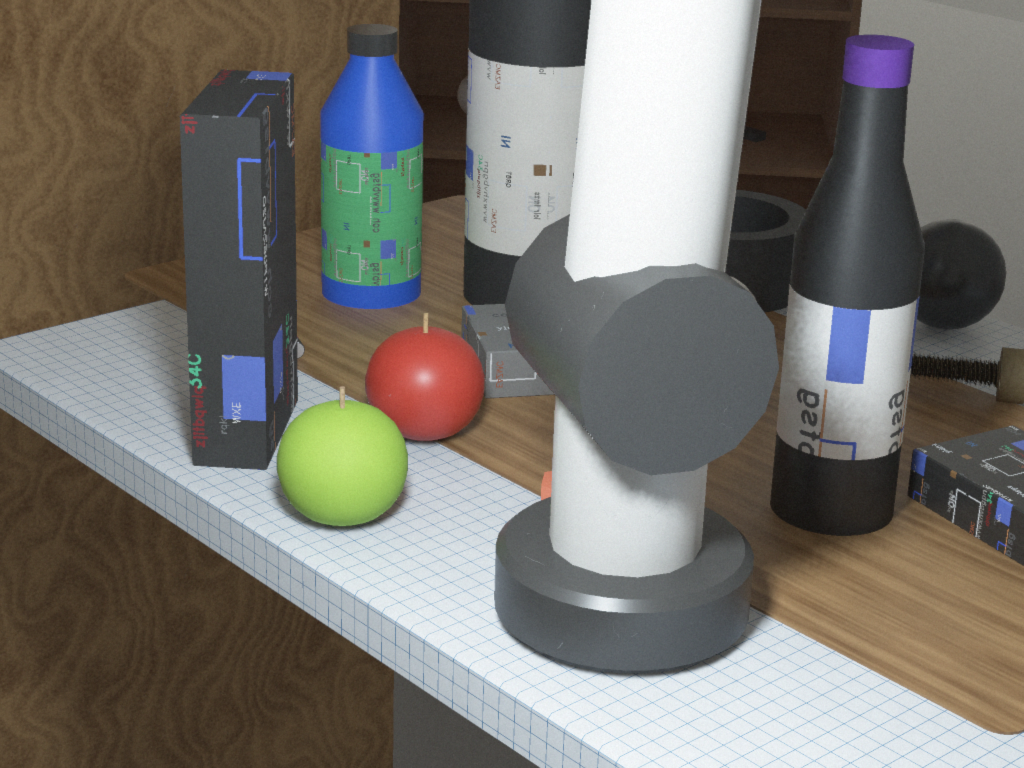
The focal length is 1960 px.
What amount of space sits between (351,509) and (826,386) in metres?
0.23

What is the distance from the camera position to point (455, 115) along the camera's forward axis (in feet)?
10.09

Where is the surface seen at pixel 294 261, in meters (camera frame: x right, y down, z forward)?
(-0.114, -0.064, 1.029)

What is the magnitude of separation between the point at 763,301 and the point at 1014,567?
335mm

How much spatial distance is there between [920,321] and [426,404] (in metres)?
0.36

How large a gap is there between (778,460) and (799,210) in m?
0.34

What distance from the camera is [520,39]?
3.683 ft

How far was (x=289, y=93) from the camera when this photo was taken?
98.7cm

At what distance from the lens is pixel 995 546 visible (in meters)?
0.93

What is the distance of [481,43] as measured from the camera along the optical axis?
1.14 metres

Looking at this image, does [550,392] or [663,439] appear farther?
[550,392]

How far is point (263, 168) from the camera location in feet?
3.05

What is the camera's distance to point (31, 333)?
3.757 ft

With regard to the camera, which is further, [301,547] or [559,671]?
[301,547]

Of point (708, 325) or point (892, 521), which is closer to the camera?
point (708, 325)

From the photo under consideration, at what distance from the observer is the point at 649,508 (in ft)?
2.65

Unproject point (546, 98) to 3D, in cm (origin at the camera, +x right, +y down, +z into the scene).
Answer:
(2.0, -16.5, 113.4)
